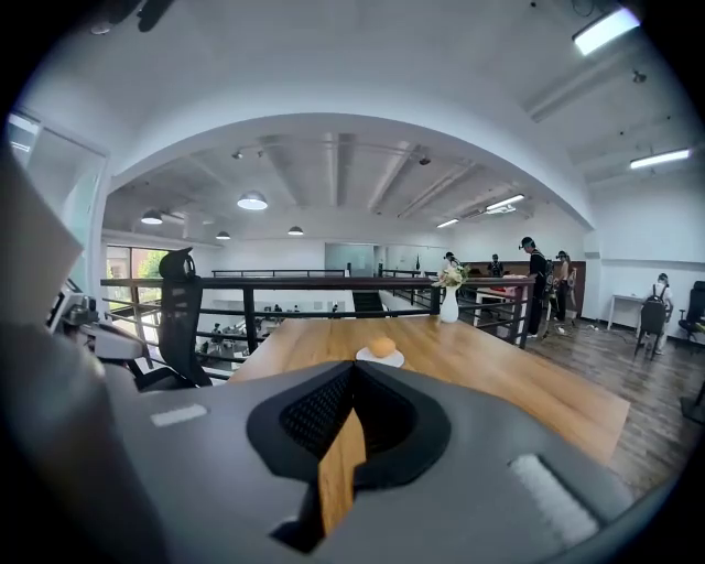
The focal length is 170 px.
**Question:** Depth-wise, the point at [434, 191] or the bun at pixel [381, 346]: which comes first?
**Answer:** The bun at pixel [381, 346]

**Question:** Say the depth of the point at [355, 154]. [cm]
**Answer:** 325.6 cm

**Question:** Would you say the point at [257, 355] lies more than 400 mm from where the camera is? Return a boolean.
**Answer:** True

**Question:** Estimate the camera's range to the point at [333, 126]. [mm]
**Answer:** 971 mm

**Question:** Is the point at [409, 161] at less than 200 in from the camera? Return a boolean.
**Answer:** True

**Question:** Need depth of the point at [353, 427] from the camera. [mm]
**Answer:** 252 mm

